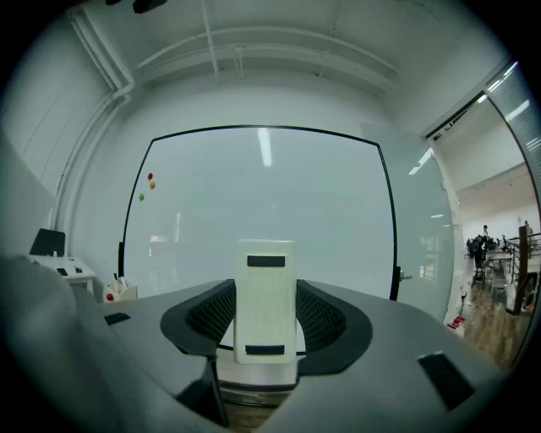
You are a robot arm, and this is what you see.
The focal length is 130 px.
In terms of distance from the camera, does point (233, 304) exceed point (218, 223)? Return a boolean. False
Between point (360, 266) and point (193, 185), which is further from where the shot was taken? Point (193, 185) lies farther out.
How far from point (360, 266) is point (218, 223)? roughly 0.513 m
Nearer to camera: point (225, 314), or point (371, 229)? Point (225, 314), I think.
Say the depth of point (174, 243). About 0.395 m.
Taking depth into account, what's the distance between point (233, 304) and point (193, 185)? Close to 0.478 m.
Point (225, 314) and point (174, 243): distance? About 0.449 m, straight-line.
